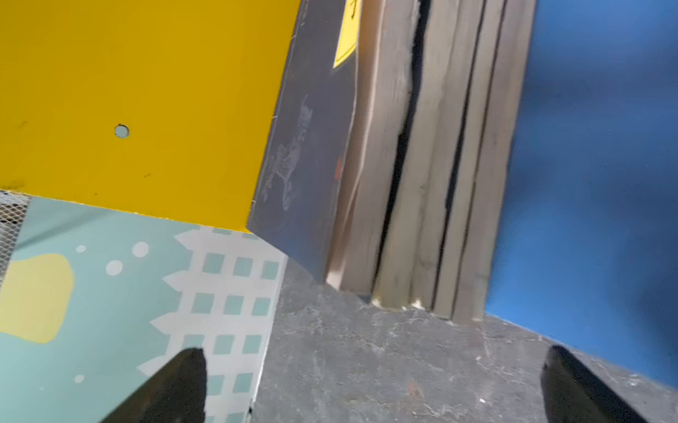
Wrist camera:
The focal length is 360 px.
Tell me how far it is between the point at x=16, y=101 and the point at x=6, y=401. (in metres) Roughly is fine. ~0.51 metres
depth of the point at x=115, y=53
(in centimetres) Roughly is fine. ~18 centimetres
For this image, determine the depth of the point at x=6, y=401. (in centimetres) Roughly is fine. ~52 centimetres
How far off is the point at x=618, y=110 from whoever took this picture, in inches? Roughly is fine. ~5 inches
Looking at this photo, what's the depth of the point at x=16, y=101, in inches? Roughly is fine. ~7 inches
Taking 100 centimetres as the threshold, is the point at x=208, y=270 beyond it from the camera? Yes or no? no
